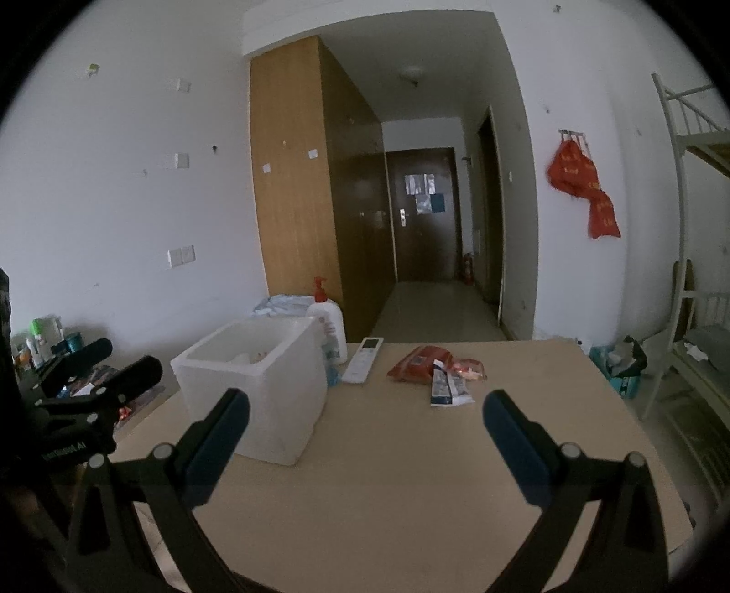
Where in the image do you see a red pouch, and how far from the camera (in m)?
(413,365), 0.507 m

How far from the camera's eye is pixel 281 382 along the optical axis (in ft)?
1.072

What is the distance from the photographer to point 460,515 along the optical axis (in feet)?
0.780

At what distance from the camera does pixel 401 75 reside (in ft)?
6.663

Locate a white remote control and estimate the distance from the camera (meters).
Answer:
[362, 361], 0.585 meters

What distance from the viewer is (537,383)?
440 mm

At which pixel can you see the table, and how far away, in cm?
[411,479], 30.3 cm

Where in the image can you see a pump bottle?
(328, 329)

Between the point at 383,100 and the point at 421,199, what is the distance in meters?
1.573

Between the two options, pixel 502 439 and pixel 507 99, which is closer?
pixel 502 439

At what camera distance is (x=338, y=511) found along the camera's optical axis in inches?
10.42

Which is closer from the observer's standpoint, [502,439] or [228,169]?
[502,439]

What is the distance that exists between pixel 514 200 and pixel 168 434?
221.7cm

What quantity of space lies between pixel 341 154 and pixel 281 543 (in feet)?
7.028

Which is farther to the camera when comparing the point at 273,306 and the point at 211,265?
the point at 273,306

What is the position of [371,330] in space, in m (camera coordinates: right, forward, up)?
(0.056, 2.629, -0.186)

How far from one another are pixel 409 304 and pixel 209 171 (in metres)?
2.507

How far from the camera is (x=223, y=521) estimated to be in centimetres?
23.7

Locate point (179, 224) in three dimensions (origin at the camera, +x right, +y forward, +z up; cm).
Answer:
(-95.6, 115.1, 44.4)

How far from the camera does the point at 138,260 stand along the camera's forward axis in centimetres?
93.1

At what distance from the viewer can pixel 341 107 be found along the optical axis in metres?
1.797
